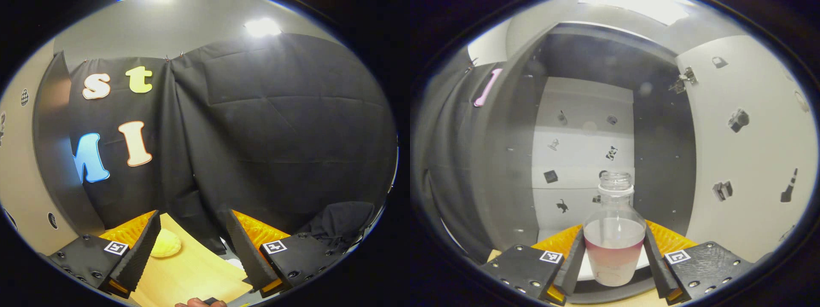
> How far does the spot at x=238, y=138 lie from the point of view of this shot, in cm?
71.5 cm.
> How far does the spot at x=282, y=237 lie from the point of view of this shot, in cm?
7.6 cm.
> How far does the spot at x=150, y=161 lie from the point of view of this shot, in cm?
82.8 cm.
> How far does the spot at x=244, y=75 lie from the point of view of this shot, in cm?
62.6 cm.
> How far does the yellow coaster seen at x=166, y=247 lie from the point of view of this shot, in cm?
39.6 cm.
> How far does the spot at x=136, y=142 lie from the point of view of this shot, in cm?
76.1 cm.
> Depth estimate for the spot at x=302, y=194, please. Report lengths in cm.
55.6 cm.
> How far is the spot at x=163, y=183 from where the picture was taken, in cm?
87.5 cm.
